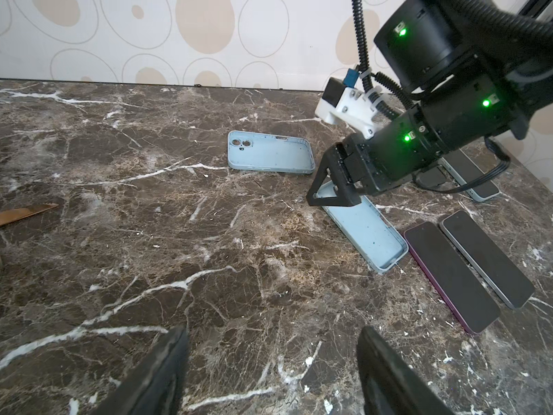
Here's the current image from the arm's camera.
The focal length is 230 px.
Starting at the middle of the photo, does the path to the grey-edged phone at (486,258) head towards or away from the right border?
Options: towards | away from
towards
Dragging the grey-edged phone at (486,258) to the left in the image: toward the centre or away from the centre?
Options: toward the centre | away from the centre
toward the centre
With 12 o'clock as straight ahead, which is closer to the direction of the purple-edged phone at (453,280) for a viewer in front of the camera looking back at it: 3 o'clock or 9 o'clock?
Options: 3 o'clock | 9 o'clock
9 o'clock
